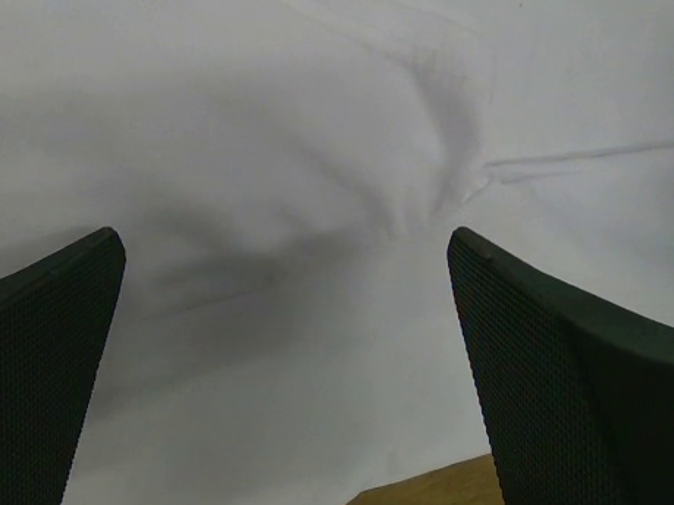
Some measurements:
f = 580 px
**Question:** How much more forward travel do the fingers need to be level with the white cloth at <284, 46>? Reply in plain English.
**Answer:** To be level with the white cloth at <284, 46>, the gripper must still advance 0.058 metres.

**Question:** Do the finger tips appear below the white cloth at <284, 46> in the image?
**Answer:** Yes.

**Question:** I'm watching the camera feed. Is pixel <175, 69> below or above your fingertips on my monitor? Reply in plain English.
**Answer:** Pixel <175, 69> appears above the fingertips in the 2D image.

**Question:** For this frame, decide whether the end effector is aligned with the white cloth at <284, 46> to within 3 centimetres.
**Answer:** yes

